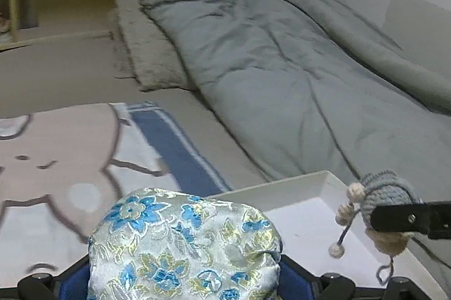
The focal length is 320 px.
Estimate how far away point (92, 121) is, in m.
0.562
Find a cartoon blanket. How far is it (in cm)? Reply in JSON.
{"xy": [3, 201], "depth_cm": 40.1}
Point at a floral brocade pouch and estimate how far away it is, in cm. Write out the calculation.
Position in the image: (186, 271)
Opposite edges: (89, 264), (279, 272)
Apparent size = √((279 - 89)² + (272 - 264)²) = 190 px
Physical size ≈ 7.8 cm
Distance = focal length · physical size / apparent size = 320 · 7.8 / 190 = 13.1 cm
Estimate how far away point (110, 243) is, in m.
0.128
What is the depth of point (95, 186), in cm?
44.7
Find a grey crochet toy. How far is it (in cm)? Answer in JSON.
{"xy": [376, 189], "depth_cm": 19.3}
